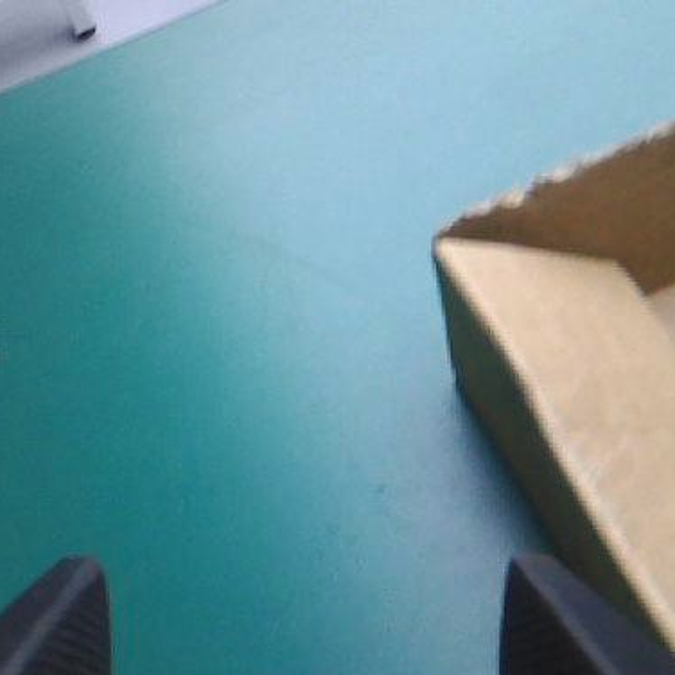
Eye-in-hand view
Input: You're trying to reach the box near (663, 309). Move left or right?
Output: Right, judging by the image.
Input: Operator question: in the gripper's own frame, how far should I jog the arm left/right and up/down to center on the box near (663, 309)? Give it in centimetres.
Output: The gripper should go 17.4 cm to the right and 4.6 cm down.
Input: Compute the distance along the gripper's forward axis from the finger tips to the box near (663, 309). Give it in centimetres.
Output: The box near (663, 309): 31.3 cm.
